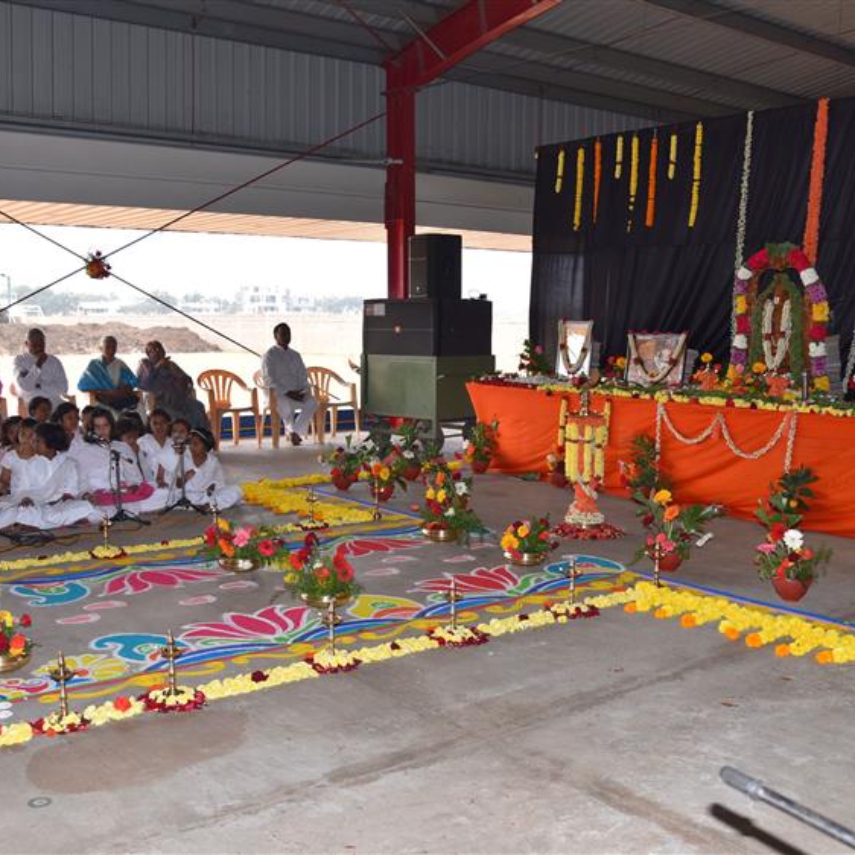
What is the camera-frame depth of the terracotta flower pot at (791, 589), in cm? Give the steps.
Opposite edges: (771, 580), (810, 585)
Real size parallel to the image plane ≈ 23.5 cm
Apparent size = √((810 − 771)² + (585 − 580)²) = 39 px
Focal length ≈ 990 px
Depth = focal length × real size / apparent size = 990 × 23.5 / 39 = 596.5 cm
